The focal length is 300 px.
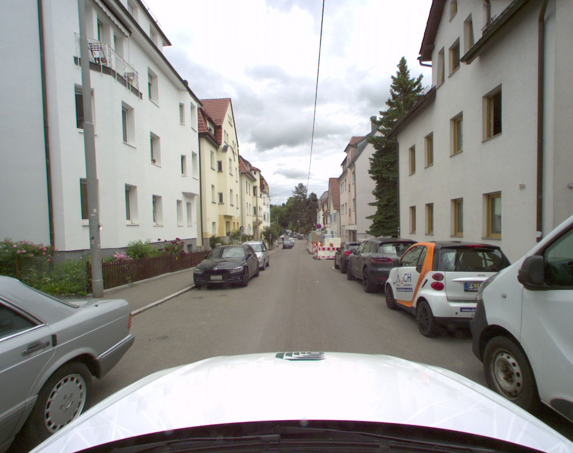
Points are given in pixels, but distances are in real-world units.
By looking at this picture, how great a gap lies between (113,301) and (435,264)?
178 inches

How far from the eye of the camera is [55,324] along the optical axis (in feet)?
7.78

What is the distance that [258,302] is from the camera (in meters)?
7.40

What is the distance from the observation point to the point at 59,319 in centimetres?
247

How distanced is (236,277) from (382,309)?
197 inches

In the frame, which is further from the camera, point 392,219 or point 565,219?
point 392,219

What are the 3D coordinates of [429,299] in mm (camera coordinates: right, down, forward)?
(2278, 1151, 4615)

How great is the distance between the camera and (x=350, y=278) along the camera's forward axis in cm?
1152

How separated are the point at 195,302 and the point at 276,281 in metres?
3.93

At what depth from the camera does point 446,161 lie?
11.2 m

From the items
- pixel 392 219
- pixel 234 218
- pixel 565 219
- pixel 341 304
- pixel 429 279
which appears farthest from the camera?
pixel 234 218

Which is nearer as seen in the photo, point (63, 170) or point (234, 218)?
point (63, 170)

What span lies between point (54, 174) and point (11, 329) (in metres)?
9.44

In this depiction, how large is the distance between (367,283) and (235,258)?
473 cm

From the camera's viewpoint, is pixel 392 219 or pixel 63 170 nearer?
pixel 63 170

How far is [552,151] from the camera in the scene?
6.45 meters

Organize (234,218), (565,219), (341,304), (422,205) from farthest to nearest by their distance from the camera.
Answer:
1. (234,218)
2. (422,205)
3. (341,304)
4. (565,219)

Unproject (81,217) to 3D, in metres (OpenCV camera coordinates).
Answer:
(-7.03, -0.29, 10.49)

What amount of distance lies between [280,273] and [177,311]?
7257mm

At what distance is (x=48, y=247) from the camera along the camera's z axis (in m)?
9.11

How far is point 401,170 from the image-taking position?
1624 centimetres

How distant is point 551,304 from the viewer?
2.15 meters

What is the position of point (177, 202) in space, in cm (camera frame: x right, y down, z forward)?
(-680, -144, 1893)
